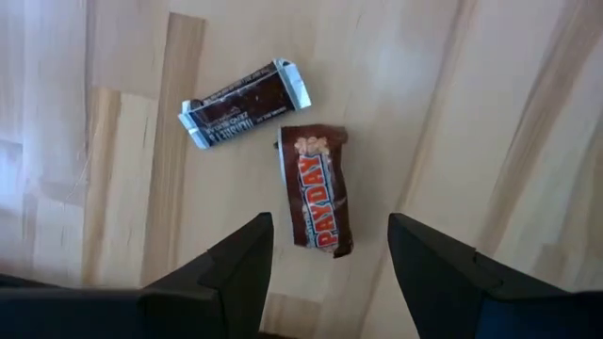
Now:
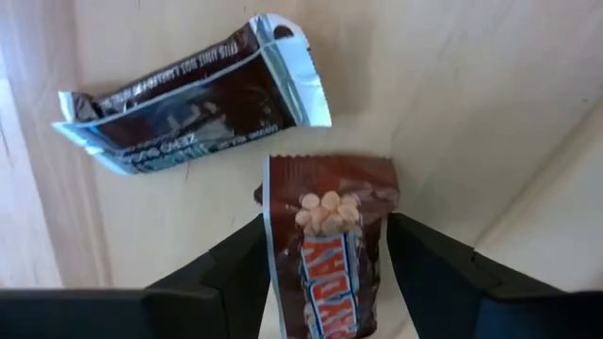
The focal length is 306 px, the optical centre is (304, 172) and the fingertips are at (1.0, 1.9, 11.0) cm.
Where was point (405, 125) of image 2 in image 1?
[349, 107]
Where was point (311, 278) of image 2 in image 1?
[305, 184]
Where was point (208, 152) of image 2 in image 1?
[252, 124]
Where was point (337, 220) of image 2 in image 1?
[315, 146]
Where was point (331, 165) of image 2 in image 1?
[312, 126]
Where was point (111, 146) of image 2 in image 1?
[205, 121]
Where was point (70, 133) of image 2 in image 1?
[184, 119]
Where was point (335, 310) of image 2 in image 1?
[321, 211]
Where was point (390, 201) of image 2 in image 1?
[343, 139]
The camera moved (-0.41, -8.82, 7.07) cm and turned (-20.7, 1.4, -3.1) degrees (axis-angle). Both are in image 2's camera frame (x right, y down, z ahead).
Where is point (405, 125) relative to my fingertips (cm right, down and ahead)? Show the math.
In image 1: (349, 107)
Lens distortion: small
Without the rotation = (349, 107) rotated by (20.7, -1.4, 3.1) degrees = (355, -21)
Disparity in y = -21 - 125 = -146 px
Pixels from centre = -21 - 172 = -193 px
Depth = (focal length * move down - pixels from centre * move ahead) / disparity = (306 * (-8.82) - (-193) * 7.07) / (-146) = (-2698.92 - (-1364.51)) / (-146) = -1334.41 / (-146) = 9.1 cm
Right of the camera = (x - centre x) * depth / focal length = (405 - 304) * 9.1 / 306 = 3.0 cm
Down from the camera = (y - centre y) * depth / focal length = (125 - 172) * 9.1 / 306 = -1.4 cm
From the fingertips = (right, down, depth) - fingertips = (3.0, -1.4, 9.1) - (1.0, 1.9, 11.0) = (2.0, -3.3, -1.9) cm
Between the fingers? no
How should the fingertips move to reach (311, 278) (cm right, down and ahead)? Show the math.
In image 1: (305, 184)
Lens distortion: small
Without the rotation = (305, 184) rotated by (20.7, -1.4, 3.1) degrees = (300, 70)
Disparity in y = 70 - 278 = -208 px
Pixels from centre = 70 - 172 = -102 px
Depth = (focal length * move down - pixels from centre * move ahead) / disparity = (306 * (-8.82) - (-102) * 7.07) / (-208) = (-2698.92 - (-721.14)) / (-208) = -1977.78 / (-208) = 9.5 cm
Right of the camera = (x - centre x) * depth / focal length = (311 - 304) * 9.5 / 306 = 0.2 cm
Down from the camera = (y - centre y) * depth / focal length = (278 - 172) * 9.5 / 306 = 3.3 cm
From the fingertips = (right, down, depth) - fingertips = (0.2, 3.3, 9.5) - (1.0, 1.9, 11.0) = (-0.8, 1.4, -1.5) cm
Between the fingers? yes
